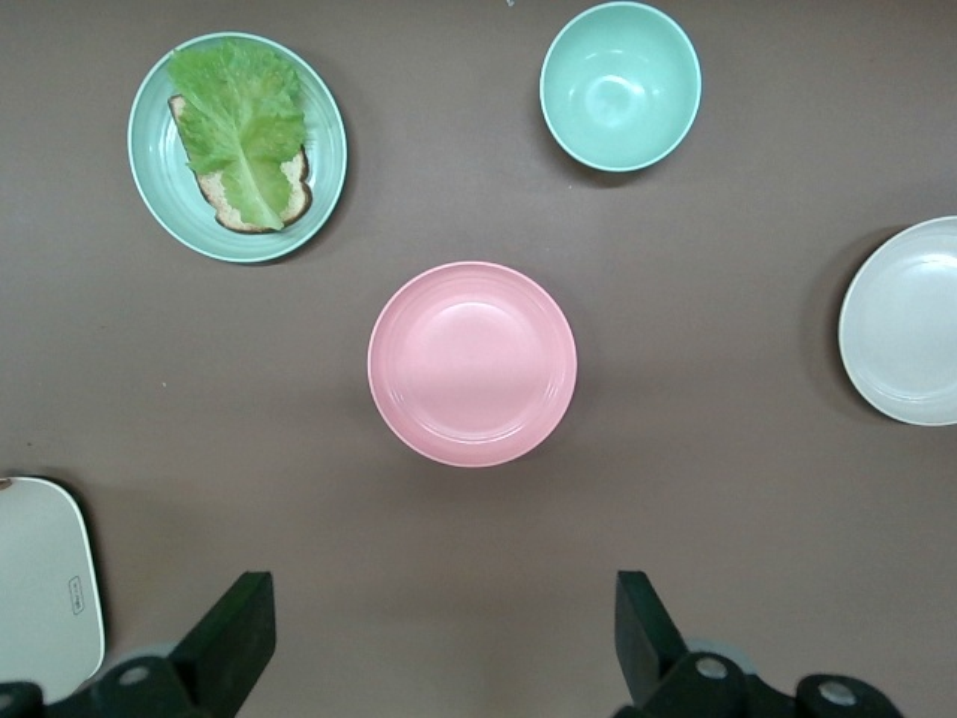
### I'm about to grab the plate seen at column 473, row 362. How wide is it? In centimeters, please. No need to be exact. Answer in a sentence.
The width of the plate seen at column 473, row 362 is 20 centimeters.

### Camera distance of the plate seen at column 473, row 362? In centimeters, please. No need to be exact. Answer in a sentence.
The plate seen at column 473, row 362 sits 57 centimeters from the camera.

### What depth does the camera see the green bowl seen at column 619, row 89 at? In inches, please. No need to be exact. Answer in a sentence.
The green bowl seen at column 619, row 89 appears at a camera distance of 21 inches.

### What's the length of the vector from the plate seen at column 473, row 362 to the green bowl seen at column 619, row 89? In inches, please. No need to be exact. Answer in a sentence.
From the plate seen at column 473, row 362 to the green bowl seen at column 619, row 89 it is 11 inches.

